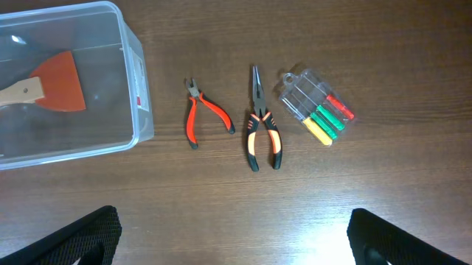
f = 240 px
Right or left: which way to slide the gripper toward the screwdriver pack?

right

depth of the screwdriver pack
Answer in millimetres.

388

Give me the side offset to the pliers at pixel (195, 93), measured from the fingertips. Answer in millimetres. Use signs: + is right.

-63

Along the line the hand is pointing, how far ahead of the fingertips does the pliers at pixel (195, 93) lie in millimetres?

303

